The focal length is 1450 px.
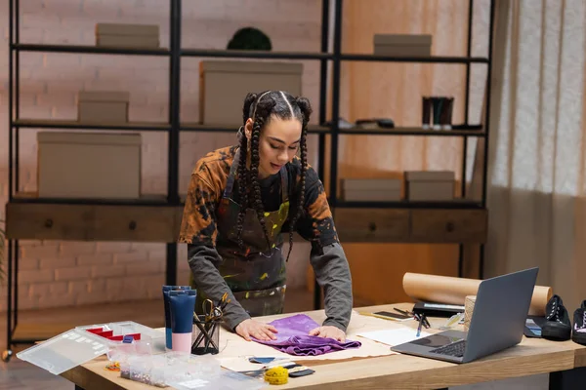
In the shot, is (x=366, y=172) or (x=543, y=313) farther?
(x=366, y=172)

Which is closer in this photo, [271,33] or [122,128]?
[122,128]

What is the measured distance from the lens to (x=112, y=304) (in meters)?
9.25

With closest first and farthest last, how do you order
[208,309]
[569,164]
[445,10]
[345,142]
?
[208,309], [569,164], [445,10], [345,142]

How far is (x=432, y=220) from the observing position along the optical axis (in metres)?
7.55

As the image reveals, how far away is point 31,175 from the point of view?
879 centimetres

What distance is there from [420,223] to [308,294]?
2.56 m

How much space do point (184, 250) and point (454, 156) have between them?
2.10m

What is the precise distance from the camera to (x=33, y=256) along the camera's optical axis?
8821mm

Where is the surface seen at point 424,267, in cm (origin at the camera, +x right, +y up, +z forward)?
(82, -45, 901)

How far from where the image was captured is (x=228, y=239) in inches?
165

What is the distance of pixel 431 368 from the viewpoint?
10.5 feet

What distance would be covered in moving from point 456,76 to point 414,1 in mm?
656

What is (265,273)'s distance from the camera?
4.33 metres

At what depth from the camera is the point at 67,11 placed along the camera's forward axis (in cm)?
884

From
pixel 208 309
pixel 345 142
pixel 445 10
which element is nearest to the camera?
pixel 208 309

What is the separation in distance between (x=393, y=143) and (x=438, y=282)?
5.00 m

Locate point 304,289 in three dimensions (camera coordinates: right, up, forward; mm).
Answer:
(80, -673, 10326)

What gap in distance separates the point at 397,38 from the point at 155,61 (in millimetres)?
2239

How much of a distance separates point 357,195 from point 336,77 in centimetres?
63

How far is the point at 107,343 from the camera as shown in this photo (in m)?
3.33

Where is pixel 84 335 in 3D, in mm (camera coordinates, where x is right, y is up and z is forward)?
(-494, -335, 3429)

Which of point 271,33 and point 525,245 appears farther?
point 271,33
